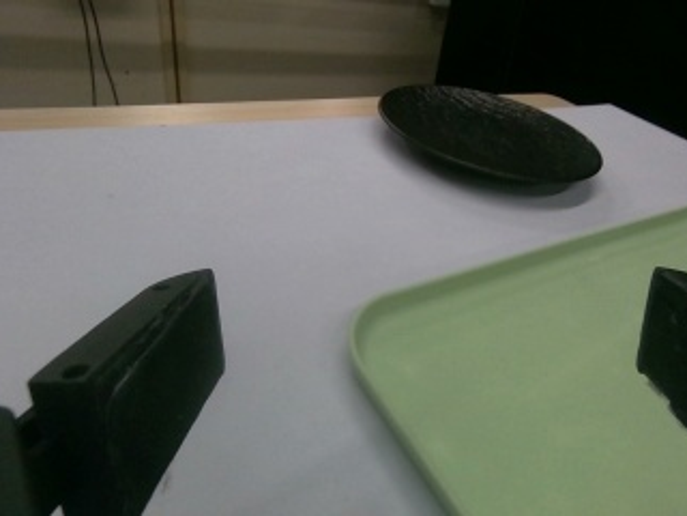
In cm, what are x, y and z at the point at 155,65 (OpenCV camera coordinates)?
(-53.7, -55.4, 137.9)

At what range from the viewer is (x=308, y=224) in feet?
0.952

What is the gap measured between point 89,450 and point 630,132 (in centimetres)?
66.5

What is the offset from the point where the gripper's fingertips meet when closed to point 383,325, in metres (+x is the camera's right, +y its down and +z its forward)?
(-0.001, 0.026, 0.110)

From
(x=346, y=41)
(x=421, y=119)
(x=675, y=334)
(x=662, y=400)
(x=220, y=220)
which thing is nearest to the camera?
(x=675, y=334)

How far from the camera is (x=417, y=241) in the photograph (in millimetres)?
294

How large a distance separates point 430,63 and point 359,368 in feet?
6.373

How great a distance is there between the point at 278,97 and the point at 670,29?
3.850ft

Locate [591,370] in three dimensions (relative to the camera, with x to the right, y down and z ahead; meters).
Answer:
(0.122, 0.055, 0.217)

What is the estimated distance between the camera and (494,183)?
37.8cm

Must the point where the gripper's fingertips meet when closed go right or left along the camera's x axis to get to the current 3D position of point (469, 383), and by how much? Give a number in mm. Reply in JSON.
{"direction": "right", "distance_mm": 35}

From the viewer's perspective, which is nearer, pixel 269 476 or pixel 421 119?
pixel 269 476

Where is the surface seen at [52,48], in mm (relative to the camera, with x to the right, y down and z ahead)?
(-734, -532, 1236)

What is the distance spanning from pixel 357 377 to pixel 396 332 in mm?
31

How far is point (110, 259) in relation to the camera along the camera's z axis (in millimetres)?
241

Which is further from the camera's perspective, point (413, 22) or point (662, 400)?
point (413, 22)

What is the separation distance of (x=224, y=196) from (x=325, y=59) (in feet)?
4.931

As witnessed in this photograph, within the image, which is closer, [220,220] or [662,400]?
[662,400]

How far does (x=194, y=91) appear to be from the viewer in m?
1.481

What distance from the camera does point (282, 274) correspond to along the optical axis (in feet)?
0.821

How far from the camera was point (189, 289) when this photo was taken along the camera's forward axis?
0.083 meters

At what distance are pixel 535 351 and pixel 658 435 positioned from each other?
0.202 feet

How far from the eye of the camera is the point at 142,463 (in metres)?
0.067

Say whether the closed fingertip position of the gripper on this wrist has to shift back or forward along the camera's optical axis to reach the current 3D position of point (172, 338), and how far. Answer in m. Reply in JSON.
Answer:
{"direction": "back", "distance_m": 0.036}

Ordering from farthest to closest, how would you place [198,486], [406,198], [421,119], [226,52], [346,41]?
1. [346,41]
2. [226,52]
3. [421,119]
4. [406,198]
5. [198,486]

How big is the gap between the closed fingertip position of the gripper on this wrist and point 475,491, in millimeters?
96

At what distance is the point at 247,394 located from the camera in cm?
18.9
